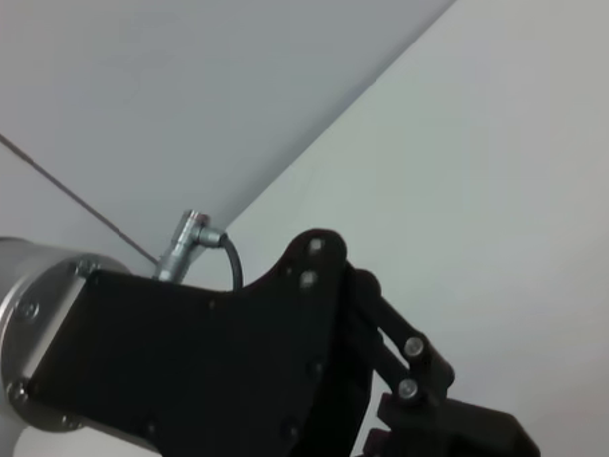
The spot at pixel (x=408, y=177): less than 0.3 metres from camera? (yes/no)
no

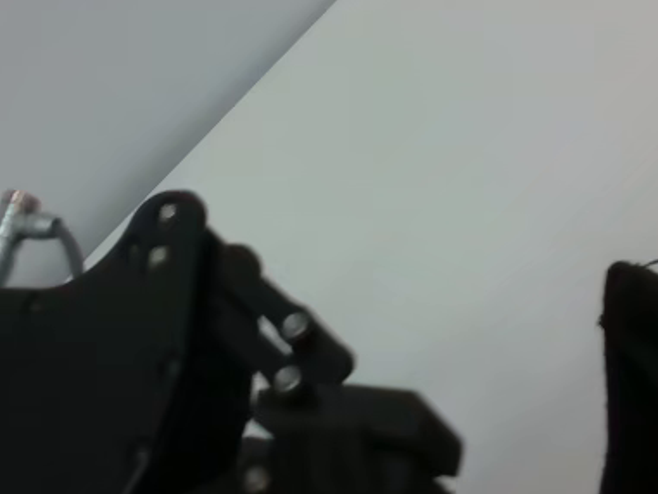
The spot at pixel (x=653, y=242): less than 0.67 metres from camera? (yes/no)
yes

